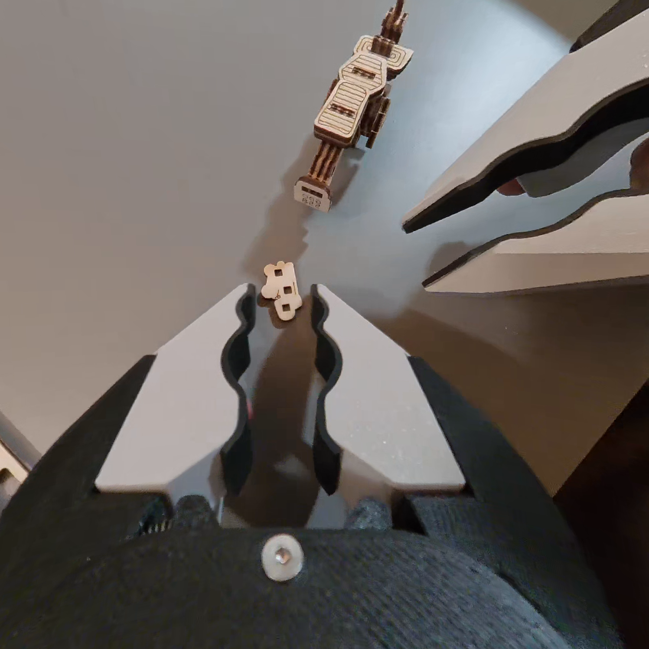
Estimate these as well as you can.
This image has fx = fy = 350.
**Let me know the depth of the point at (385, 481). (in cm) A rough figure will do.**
7 cm

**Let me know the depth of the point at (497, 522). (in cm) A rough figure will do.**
6 cm

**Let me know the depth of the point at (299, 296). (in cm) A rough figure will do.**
15 cm

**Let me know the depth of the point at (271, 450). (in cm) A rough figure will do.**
14 cm

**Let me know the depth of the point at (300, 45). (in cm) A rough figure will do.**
18 cm

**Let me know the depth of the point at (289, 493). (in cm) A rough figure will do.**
14 cm

